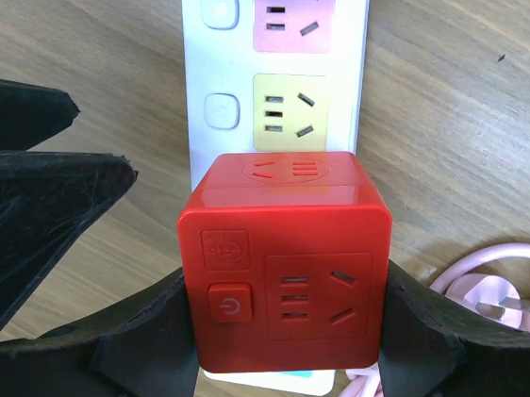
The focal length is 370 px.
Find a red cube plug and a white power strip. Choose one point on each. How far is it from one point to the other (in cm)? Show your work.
Red cube plug: pixel (286, 233), depth: about 10.2 cm
White power strip: pixel (231, 21), depth: about 15.6 cm
Gap in the image plane: about 9.0 cm
Depth gap = 15.6 - 10.2 = 5.4 cm
Straight-line distance = sqrt(gap in the image plane^2 + depth gap^2) = sqrt(9.0^2 + 5.4^2) = 10.5 cm
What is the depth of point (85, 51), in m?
0.200
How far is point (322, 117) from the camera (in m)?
0.162
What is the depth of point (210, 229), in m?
0.101
